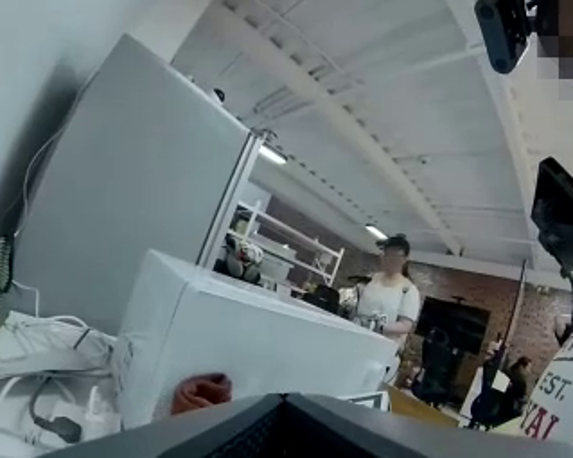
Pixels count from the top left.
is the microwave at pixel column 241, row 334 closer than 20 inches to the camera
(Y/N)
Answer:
Y
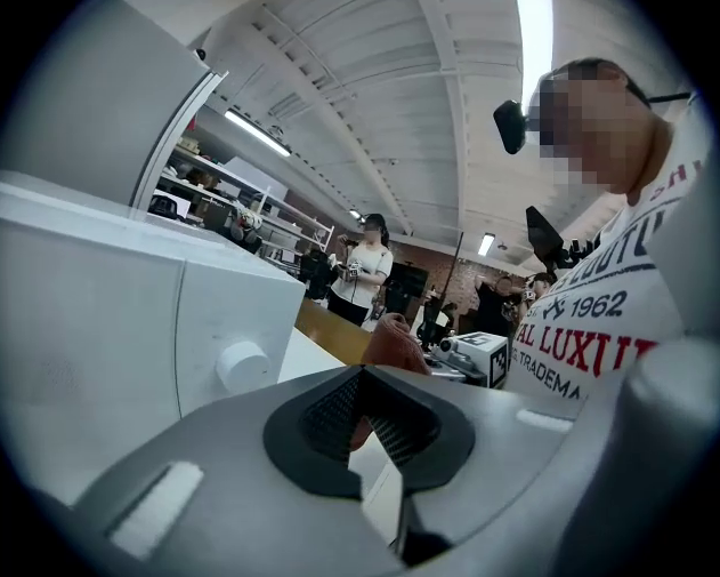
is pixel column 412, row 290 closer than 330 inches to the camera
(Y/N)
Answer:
Y
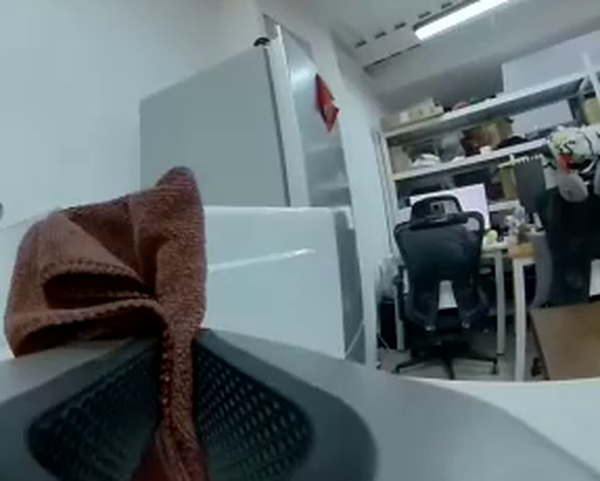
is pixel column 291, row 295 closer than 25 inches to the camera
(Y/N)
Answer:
Y
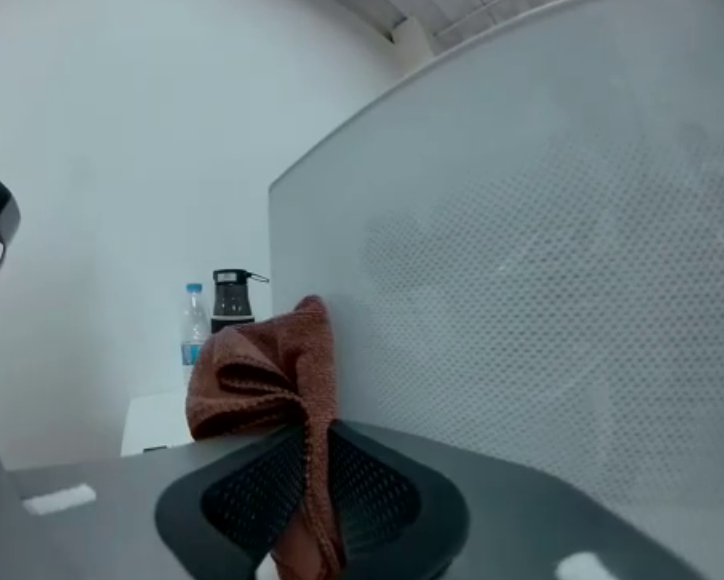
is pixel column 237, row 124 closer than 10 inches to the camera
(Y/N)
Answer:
N
